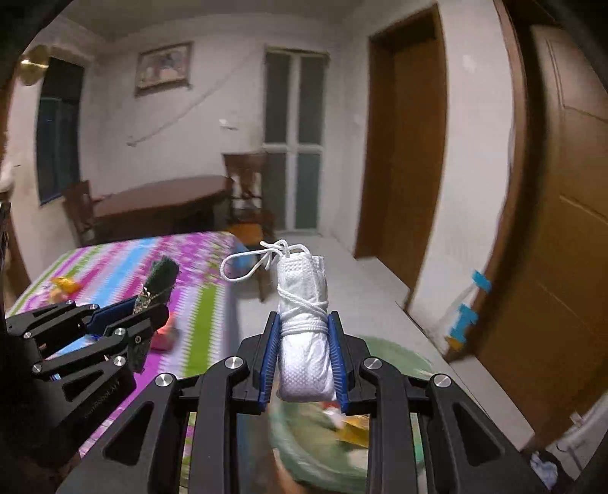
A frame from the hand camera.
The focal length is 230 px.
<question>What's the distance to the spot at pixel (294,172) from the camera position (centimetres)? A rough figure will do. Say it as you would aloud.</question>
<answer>Two hundred thirty-four centimetres</answer>
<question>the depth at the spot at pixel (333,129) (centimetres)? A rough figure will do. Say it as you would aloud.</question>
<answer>Two hundred fifteen centimetres</answer>
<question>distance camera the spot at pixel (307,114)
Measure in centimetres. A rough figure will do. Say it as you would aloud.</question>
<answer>Two hundred seven centimetres</answer>
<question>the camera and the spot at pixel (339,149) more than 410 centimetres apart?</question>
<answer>No</answer>
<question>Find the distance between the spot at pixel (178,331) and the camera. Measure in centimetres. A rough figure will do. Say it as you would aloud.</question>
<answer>Thirty-four centimetres</answer>
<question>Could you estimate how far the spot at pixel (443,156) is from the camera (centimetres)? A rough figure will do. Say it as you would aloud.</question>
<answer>One hundred two centimetres</answer>
